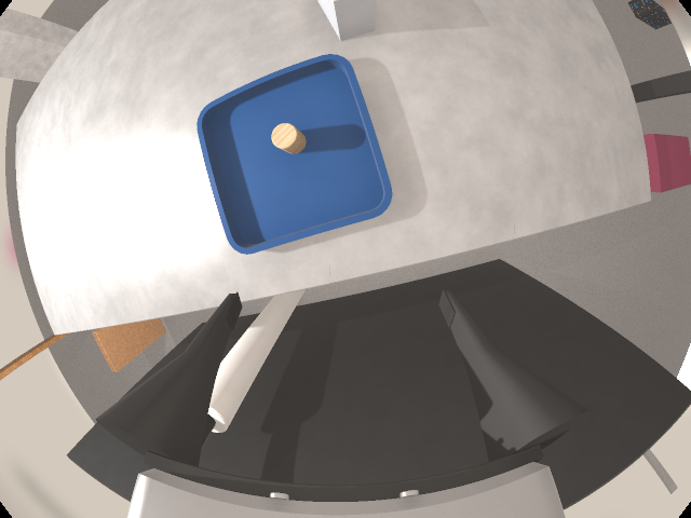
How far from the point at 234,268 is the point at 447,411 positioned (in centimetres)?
47.5

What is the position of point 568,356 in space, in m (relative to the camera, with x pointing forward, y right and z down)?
(0.427, 0.521, 0.228)

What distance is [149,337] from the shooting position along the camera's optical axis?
1.228 meters

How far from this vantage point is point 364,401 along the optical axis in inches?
21.27

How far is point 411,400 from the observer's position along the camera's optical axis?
0.503m

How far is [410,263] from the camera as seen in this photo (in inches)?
12.38

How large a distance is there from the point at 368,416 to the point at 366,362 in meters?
0.205

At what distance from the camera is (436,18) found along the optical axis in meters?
0.228

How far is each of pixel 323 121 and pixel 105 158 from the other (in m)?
0.402

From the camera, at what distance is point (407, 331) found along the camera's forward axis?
0.787 metres

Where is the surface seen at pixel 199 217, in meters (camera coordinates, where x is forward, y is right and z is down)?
(0.318, -0.200, -0.057)

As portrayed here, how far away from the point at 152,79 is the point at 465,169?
48.5 centimetres

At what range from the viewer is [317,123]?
27.7 cm

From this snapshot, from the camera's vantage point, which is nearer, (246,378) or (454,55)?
(454,55)

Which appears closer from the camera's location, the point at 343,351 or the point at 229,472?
the point at 229,472

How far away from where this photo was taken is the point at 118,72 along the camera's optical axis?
260 mm

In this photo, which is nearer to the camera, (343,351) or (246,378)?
(246,378)

